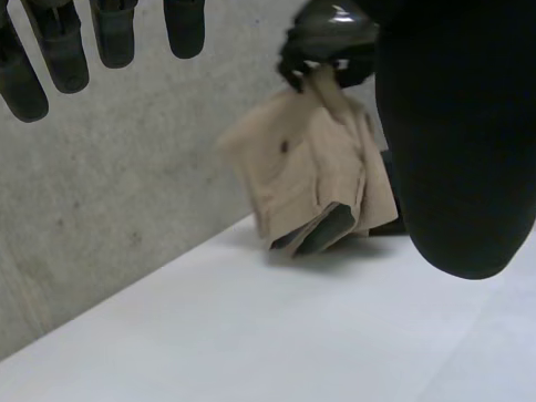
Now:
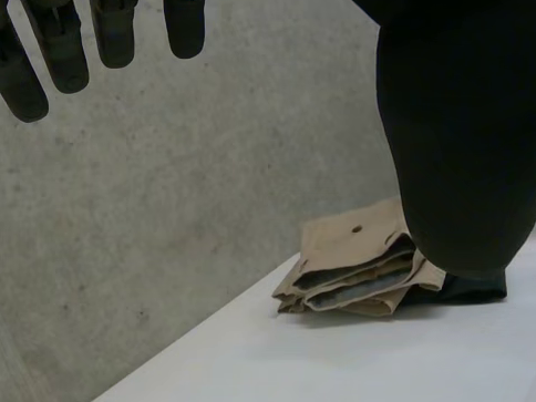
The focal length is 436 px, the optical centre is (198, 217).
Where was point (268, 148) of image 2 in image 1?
[269, 83]
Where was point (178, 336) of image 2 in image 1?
[169, 259]
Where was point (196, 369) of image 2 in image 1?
[184, 286]
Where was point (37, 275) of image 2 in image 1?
[32, 189]
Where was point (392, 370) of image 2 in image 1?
[368, 284]
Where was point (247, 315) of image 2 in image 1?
[237, 242]
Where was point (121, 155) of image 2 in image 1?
[120, 77]
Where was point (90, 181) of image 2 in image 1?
[88, 100]
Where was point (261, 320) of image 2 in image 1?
[250, 246]
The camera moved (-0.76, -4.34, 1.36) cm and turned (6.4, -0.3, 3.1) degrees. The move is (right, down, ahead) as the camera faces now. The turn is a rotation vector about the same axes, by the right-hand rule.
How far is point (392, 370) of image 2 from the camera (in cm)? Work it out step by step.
In image 1: (368, 284)
Lens distortion: small
Corrected for the turn = (368, 284) rotated by (-6.4, 0.3, -3.1) degrees = (379, 325)
Shift in y = 325 - 370 = -45 px
Pixels from centre = 325 - 217 = 108 px
Depth = (focal length * move down - pixels from centre * move ahead) / shift = (436 * (-4.34) - 108 * 1.36) / (-45) = (-1892.24 - 146.88) / (-45) = -2039.12 / (-45) = 45.3 cm
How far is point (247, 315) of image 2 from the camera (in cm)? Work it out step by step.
In image 1: (237, 242)
Lens distortion: small
Corrected for the turn = (237, 242) rotated by (-6.4, 0.3, -3.1) degrees = (242, 289)
Shift in y = 289 - 315 = -26 px
Pixels from centre = 289 - 217 = 72 px
Depth = (focal length * move down - pixels from centre * move ahead) / shift = (436 * (-4.34) - 72 * 1.36) / (-26) = (-1892.24 - 97.92) / (-26) = -1990.16 / (-26) = 76.5 cm
